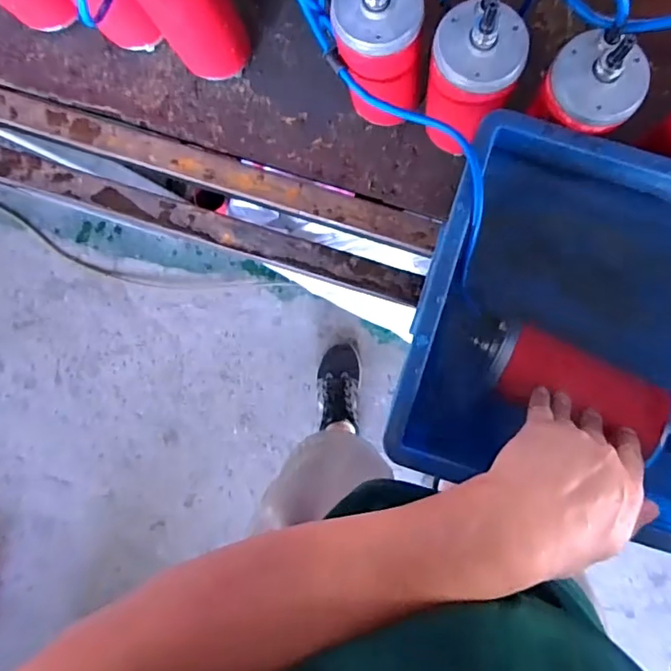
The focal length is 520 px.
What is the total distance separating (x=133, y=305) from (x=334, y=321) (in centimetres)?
51.7

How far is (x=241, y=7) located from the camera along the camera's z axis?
0.556m

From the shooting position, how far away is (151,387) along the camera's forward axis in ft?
4.687

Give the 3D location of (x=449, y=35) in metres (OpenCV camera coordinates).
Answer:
(0.089, -0.235, 0.375)

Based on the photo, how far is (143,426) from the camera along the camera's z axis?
144.2 cm

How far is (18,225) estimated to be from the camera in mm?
1428

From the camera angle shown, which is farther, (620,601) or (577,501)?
(620,601)

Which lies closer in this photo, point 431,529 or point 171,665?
point 171,665

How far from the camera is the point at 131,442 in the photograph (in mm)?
1446

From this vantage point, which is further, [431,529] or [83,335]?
[83,335]

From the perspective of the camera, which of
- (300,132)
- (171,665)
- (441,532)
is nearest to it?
(171,665)

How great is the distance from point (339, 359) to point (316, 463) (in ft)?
2.143

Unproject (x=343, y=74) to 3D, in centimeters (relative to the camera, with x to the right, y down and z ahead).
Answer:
(0.7, -23.1, 43.8)

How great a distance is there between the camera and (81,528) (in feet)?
4.811

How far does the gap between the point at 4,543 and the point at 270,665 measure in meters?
1.453

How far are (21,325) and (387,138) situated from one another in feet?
4.284

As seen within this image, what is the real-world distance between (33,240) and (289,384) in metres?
0.776

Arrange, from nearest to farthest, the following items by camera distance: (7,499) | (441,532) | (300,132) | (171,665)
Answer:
(171,665) → (441,532) → (300,132) → (7,499)

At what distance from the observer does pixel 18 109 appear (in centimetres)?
59.8

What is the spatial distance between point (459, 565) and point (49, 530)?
141.8cm

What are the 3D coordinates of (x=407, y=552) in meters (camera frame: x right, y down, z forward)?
(0.044, 0.122, 0.315)

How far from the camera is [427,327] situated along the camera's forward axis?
1.362 ft

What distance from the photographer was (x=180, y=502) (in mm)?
1436
